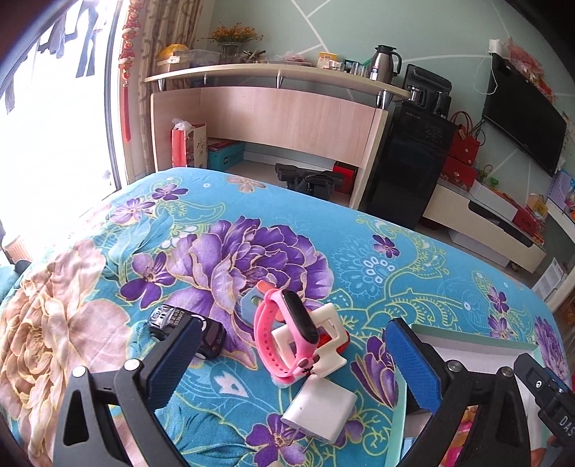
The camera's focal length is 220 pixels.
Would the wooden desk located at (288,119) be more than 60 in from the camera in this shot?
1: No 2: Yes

1

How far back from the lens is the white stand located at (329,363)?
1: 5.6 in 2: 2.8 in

1

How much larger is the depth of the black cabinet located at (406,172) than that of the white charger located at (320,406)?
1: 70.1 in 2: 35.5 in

2

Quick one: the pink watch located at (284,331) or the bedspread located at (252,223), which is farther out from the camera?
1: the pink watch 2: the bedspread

2

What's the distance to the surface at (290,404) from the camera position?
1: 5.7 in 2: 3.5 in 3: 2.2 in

1

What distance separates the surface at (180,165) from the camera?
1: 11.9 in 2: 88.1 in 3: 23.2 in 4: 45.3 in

4

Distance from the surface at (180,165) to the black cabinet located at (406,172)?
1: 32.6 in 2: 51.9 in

2

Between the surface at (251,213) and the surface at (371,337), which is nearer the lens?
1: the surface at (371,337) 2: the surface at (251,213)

1

